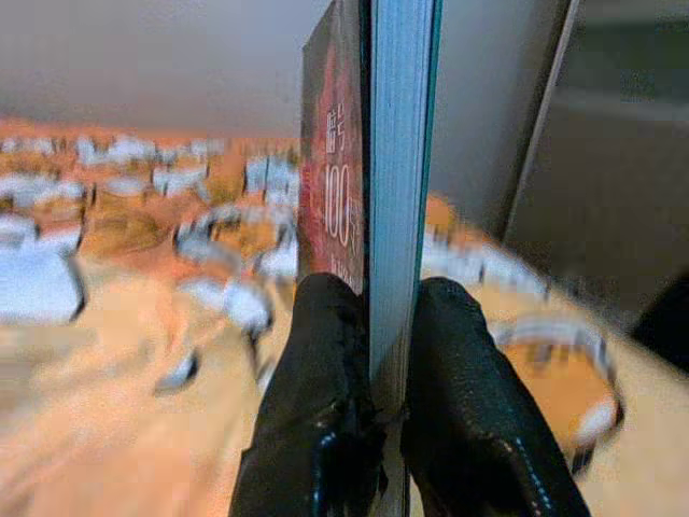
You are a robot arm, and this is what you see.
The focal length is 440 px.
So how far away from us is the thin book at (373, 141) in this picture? 0.072 m
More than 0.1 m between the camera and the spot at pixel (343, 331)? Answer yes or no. no
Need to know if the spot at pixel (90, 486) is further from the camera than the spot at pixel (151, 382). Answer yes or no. no
